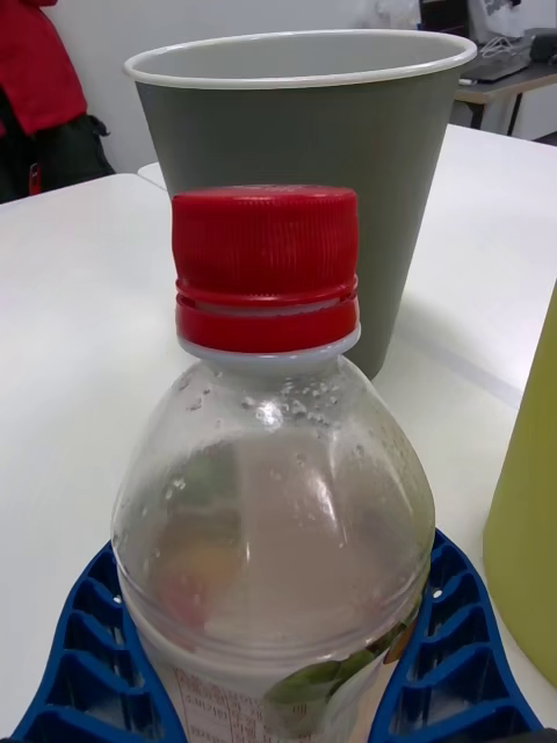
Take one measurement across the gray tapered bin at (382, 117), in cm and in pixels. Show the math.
Actual size ≈ 17.2 cm
Opposite edges: (149, 127), (423, 209)
Size in pixels = √((423 − 149)² + (209 − 127)²) = 286 px
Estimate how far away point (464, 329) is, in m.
0.43
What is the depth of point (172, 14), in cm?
150.7
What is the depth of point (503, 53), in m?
1.90
